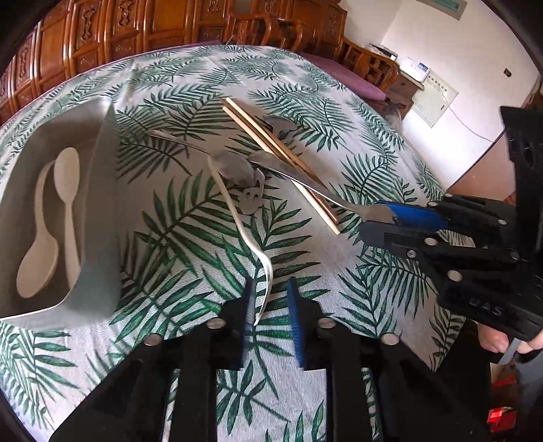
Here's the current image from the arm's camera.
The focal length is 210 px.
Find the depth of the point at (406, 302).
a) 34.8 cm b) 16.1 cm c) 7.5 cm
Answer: b
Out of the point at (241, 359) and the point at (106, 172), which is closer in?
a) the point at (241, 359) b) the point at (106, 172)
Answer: a
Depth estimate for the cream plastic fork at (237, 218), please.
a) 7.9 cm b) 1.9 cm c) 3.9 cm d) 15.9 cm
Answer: d
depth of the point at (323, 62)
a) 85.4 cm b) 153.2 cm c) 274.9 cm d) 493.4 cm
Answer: a
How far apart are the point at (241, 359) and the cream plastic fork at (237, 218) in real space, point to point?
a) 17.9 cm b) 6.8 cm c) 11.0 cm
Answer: c
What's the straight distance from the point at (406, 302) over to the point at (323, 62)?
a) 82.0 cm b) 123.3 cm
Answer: b
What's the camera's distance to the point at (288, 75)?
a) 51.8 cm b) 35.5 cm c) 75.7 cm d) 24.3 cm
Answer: b
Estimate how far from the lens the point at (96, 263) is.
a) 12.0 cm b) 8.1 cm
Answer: b
